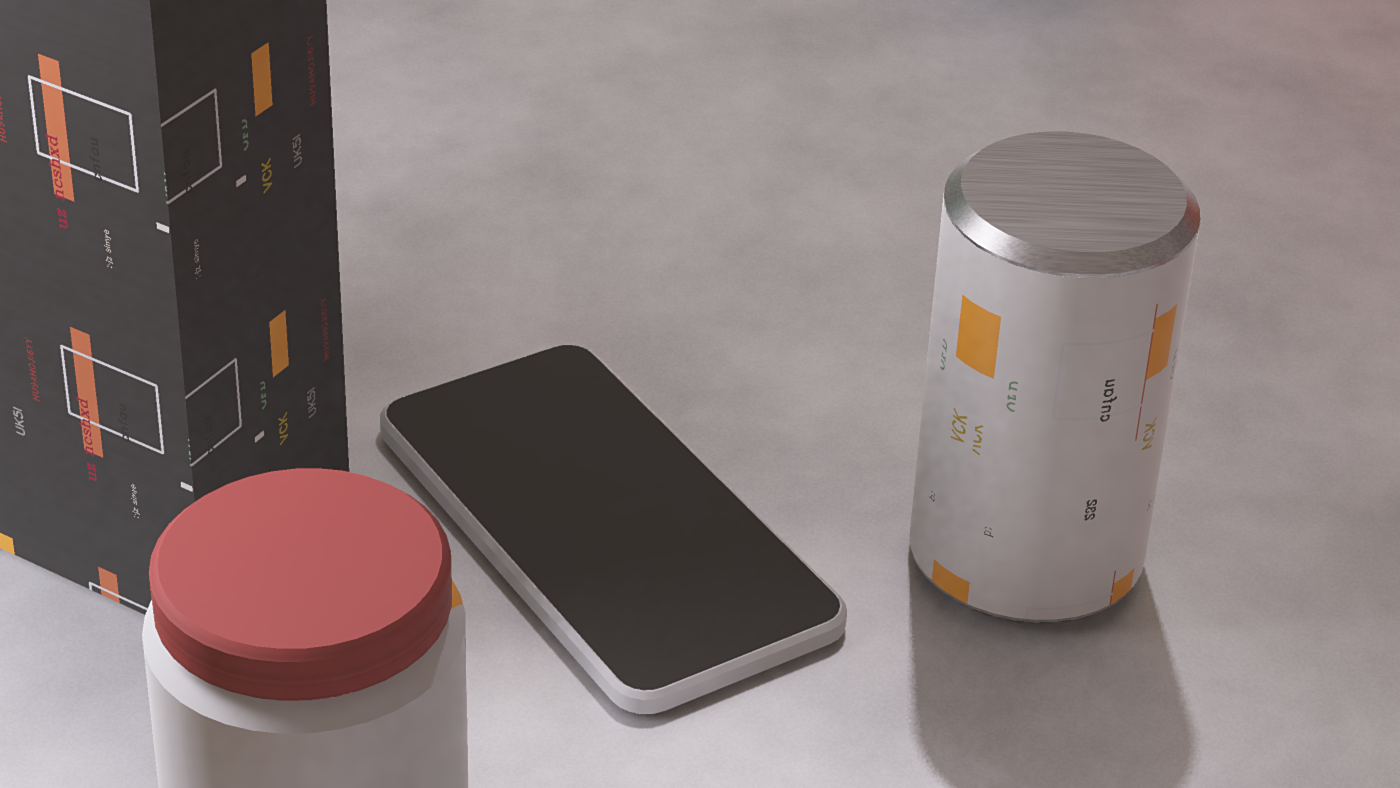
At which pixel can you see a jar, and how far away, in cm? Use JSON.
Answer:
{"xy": [306, 639], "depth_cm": 60.9}

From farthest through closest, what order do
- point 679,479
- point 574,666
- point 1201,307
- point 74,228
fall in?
point 1201,307, point 679,479, point 574,666, point 74,228

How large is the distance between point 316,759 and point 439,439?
21.7 cm

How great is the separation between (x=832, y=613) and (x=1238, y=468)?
14.7 cm

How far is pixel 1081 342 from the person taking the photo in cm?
72.2

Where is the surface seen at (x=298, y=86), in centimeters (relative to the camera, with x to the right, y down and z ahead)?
(-10.0, -7.7, 71.2)

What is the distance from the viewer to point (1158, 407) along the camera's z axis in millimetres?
750

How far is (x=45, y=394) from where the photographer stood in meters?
0.74

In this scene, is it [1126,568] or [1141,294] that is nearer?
[1141,294]

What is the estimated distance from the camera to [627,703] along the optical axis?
2.444ft

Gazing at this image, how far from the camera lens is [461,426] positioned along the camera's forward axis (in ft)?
2.73

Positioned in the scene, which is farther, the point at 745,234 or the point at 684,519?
the point at 745,234

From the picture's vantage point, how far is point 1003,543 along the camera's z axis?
2.504 feet

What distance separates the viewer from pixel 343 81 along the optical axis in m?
1.00

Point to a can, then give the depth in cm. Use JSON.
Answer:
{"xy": [1050, 373], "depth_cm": 72.8}

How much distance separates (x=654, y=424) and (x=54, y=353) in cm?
18.5

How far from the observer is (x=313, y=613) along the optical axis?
61.6 cm

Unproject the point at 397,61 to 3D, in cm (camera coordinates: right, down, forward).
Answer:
(-10.8, -11.8, 101.7)

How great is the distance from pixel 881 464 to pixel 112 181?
0.841ft
